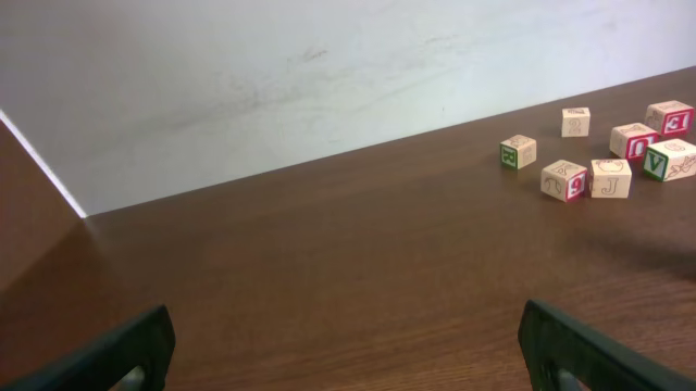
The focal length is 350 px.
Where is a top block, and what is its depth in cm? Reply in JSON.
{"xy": [576, 115], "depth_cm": 46.3}
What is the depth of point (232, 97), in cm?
57.8
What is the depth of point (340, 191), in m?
0.518
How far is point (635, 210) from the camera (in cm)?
33.9
